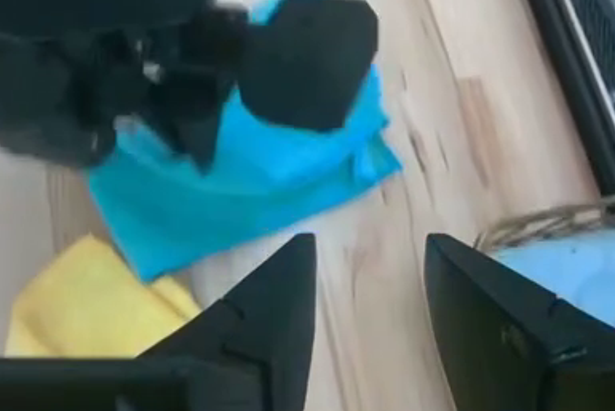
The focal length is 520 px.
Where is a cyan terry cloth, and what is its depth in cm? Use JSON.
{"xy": [285, 173], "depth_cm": 33.9}
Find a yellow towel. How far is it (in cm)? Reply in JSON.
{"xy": [87, 314], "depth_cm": 30.1}
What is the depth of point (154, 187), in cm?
32.4
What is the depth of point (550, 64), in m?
0.443
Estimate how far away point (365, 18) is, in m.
0.198
